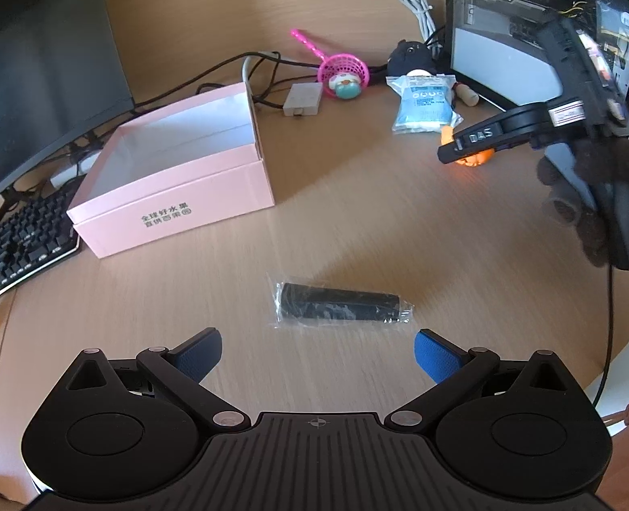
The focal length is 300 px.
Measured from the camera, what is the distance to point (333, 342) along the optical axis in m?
0.194

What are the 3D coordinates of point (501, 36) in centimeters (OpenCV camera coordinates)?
(31.5, -37.2, 33.9)

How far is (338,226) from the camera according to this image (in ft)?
0.851

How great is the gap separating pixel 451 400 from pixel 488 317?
0.152m

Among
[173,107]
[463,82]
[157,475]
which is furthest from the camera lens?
[463,82]

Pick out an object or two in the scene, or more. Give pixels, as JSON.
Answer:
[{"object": "black keyboard", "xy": [29, 250]}]

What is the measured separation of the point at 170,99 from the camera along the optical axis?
432 mm

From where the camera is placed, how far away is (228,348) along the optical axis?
198mm

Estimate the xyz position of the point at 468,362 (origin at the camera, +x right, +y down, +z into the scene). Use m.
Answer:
(0.055, 0.038, 0.093)

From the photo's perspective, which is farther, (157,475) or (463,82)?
(463,82)

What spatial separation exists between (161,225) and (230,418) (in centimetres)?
24.6

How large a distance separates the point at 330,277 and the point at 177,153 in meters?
0.295

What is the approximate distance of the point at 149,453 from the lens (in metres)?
0.045

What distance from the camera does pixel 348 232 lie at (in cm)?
25.4

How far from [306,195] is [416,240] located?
0.113 meters

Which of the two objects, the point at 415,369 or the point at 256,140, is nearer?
the point at 415,369

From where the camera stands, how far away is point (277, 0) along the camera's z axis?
1.191 ft

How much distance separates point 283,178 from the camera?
0.310 meters
